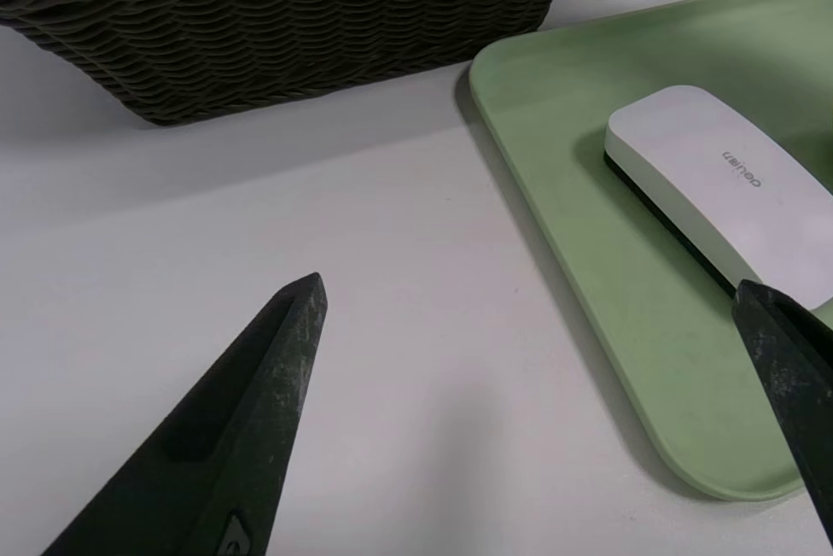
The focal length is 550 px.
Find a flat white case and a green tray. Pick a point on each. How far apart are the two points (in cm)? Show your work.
Flat white case: pixel (738, 193), depth ≈ 23.6 cm
Green tray: pixel (623, 342), depth ≈ 23.6 cm
Difference in the image plane ≈ 8.2 cm
Depth difference = 23.6 − 23.6 = 0.0 cm
Total distance = √(difference in the image plane² + depth difference²) = √(8.2² + 0.0²) = 8.2 cm
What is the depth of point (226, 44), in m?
0.249
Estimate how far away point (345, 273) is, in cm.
25.1
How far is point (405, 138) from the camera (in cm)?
29.3
